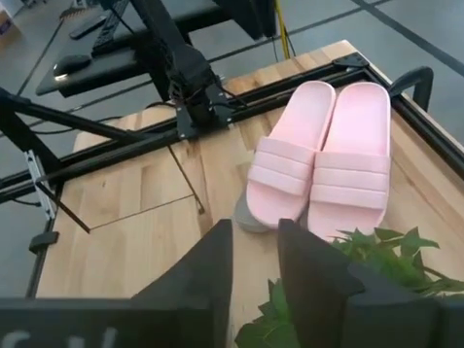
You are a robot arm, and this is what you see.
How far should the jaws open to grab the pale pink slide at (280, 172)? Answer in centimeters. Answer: 9.0
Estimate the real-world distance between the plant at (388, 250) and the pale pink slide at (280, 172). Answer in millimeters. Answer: 195
